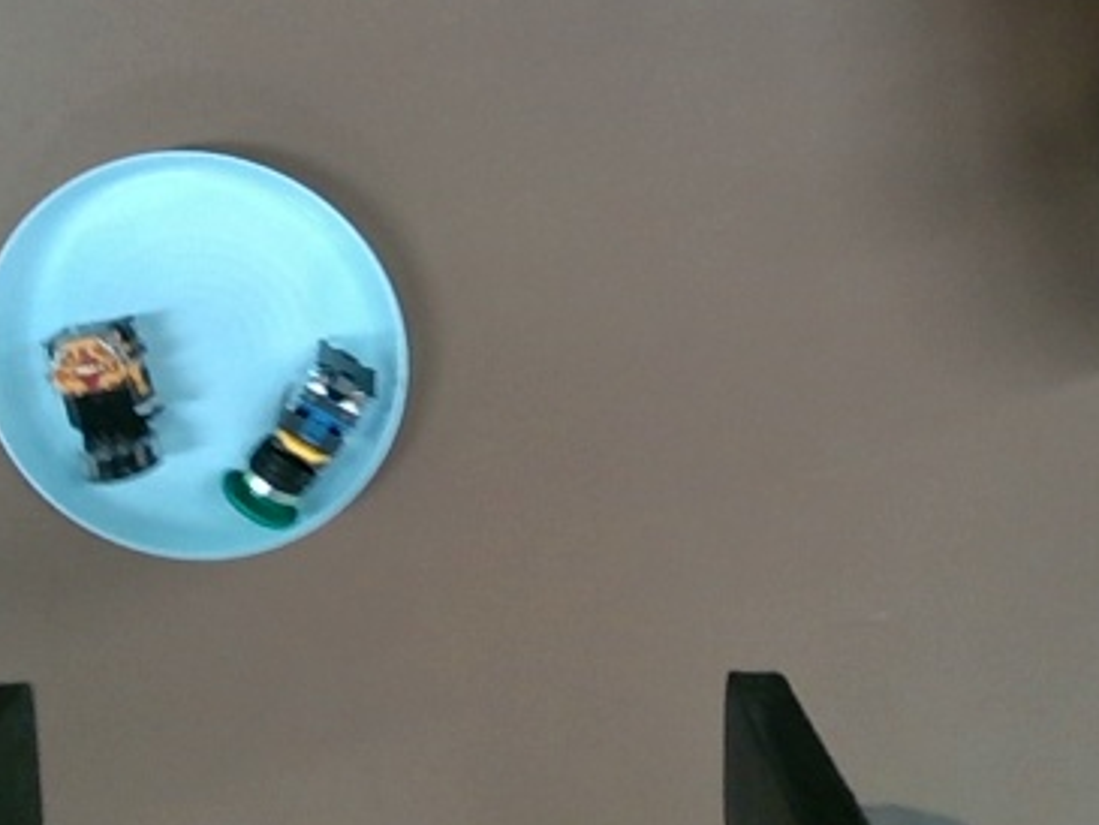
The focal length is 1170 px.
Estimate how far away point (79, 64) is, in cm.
49.3
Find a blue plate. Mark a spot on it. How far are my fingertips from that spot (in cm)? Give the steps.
Where the fingertips would meet: at (387, 704), depth ≈ 16.4 cm
Blue plate: at (233, 266), depth ≈ 51.3 cm
Forward = object depth − fingertip depth = 51.3 − 16.4 = 34.9 cm
Right of the fingertips ≈ -9.0 cm
Down from the fingertips ≈ -6.1 cm
Total distance = √(forward² + right² + down²) = √(34.9² + (-9.0)² + (-6.1)²) = 36.6 cm
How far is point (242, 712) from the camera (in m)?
0.566
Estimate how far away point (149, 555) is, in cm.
54.7
